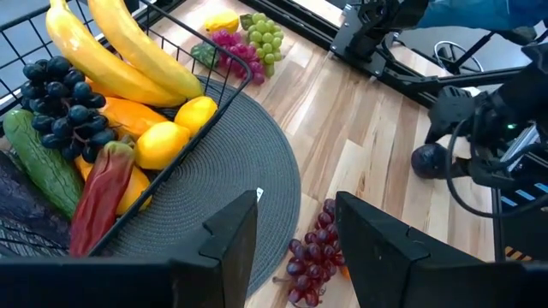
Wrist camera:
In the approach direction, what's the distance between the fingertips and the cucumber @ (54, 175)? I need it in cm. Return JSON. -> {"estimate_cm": 16.2}
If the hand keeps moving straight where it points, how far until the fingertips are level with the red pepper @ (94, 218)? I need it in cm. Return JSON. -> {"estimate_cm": 12.9}
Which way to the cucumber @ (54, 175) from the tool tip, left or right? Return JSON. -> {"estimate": "left"}
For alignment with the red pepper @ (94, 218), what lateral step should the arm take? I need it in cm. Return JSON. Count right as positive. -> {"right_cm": -18.3}
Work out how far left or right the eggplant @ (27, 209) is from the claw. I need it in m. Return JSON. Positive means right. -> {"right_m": -0.243}
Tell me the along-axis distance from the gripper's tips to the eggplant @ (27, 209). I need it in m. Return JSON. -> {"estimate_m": 0.128}
